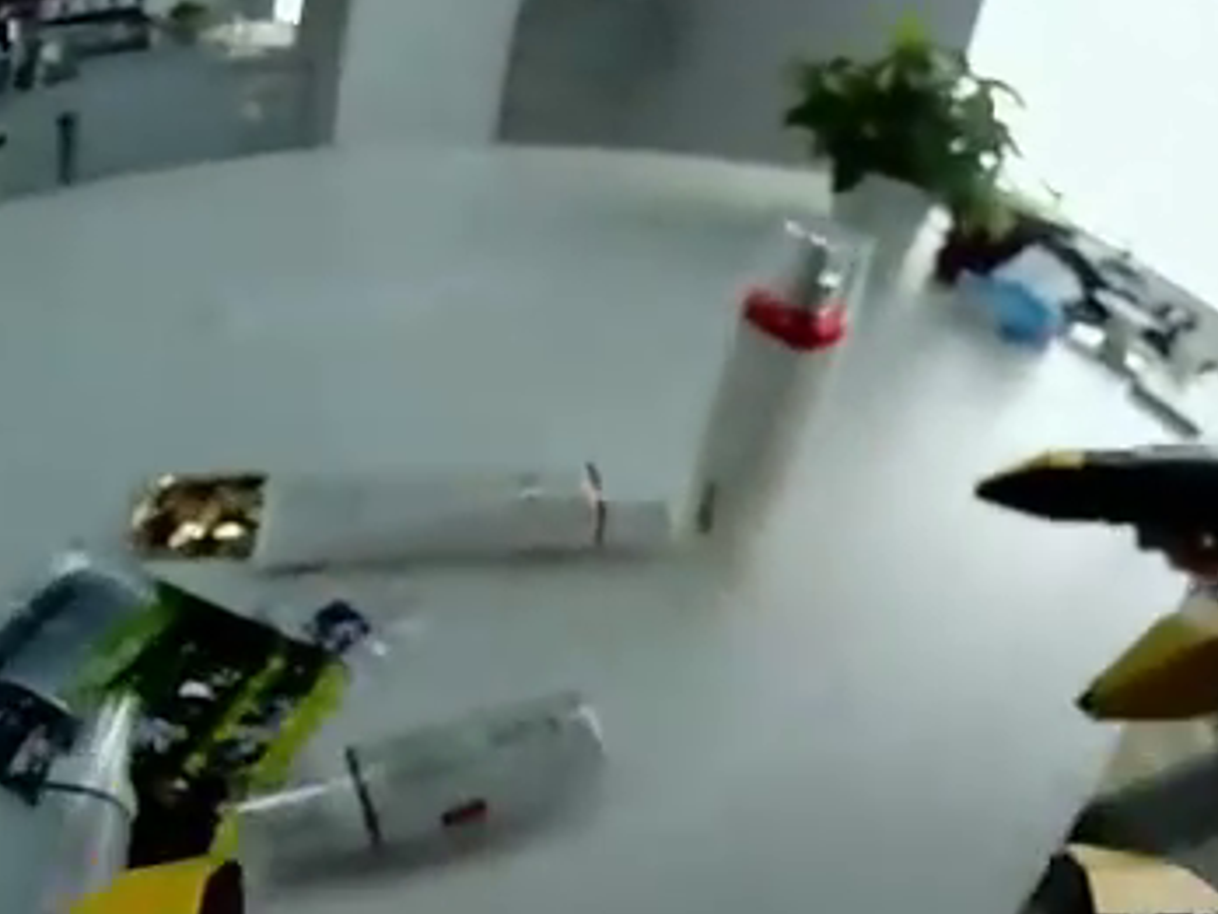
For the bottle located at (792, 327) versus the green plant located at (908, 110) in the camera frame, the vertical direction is down.
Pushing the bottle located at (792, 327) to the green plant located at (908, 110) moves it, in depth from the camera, farther
